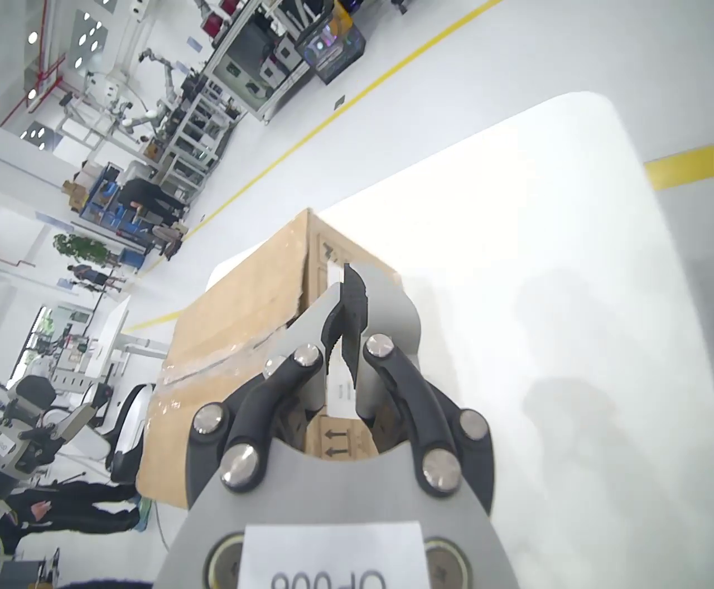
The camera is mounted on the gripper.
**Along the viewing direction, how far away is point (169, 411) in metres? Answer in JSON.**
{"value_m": 0.31}

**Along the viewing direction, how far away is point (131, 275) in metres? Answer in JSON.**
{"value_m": 5.52}

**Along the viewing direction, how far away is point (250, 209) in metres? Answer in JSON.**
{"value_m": 2.52}

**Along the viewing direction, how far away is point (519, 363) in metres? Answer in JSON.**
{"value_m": 0.23}

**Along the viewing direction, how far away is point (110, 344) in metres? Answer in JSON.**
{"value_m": 1.68}

